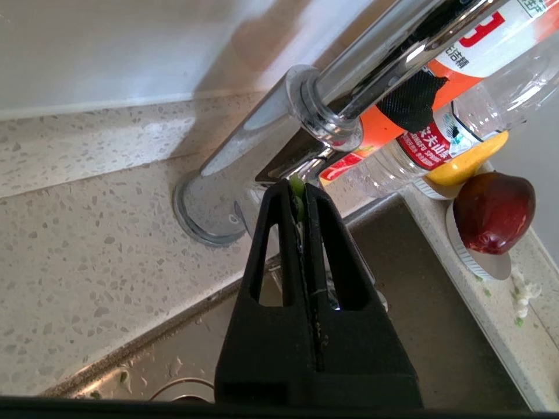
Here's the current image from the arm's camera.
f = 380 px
The depth of the sink seen at 411,303 is 46 cm.
In camera coordinates, point 112,308 has a depth of 19 cm.
Point 66,345 lies at roughly 17 cm from the camera.
The distance between the camera and point 158,294 comes out to 20 cm.
The estimated distance from point 66,345 to the sink seen at 411,303 is 39 cm.
Relative to the camera, point 261,336 sits at a depth of 7 cm.
